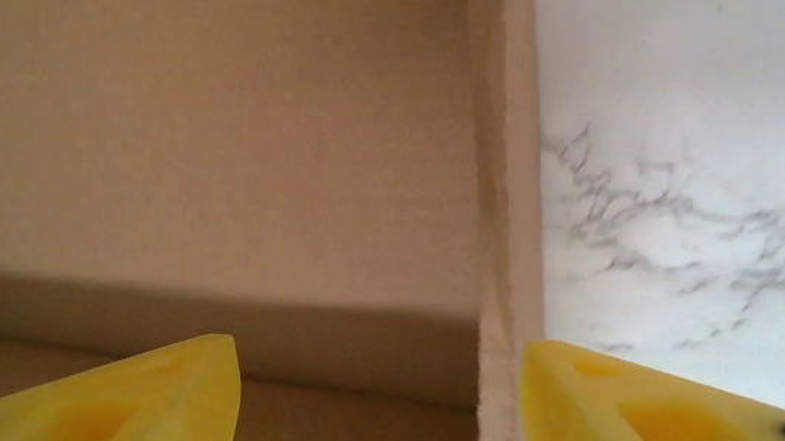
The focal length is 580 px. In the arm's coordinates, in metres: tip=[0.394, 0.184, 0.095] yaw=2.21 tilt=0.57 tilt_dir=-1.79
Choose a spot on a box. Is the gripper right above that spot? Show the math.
Box: at (224, 50)
Going straight down, the gripper lands at: (489, 266)
Offset right in the image ≈ -0.091 m
Offset up in the image ≈ 0.068 m
Image right, in the arm's axes = (cos(yaw), sin(yaw)) = (cos(2.21), sin(2.21)) = (-0.597, 0.803)
Image up, in the arm's axes = (-sin(yaw), cos(yaw)) = (-0.803, -0.597)
Move = offset right × image right + offset up × image up = -0.091 × (-0.597, 0.803) + 0.068 × (-0.803, -0.597) = (0.000, -0.114) m
New position = tip + move = (0.394, 0.184) + (0.000, -0.114) = (0.394, 0.070) m
Distance to move = √(0.000² + (-0.114)²) = 0.114 m
Lined up (within 0.02 m)? 0.114 ≥ 0.02, so no
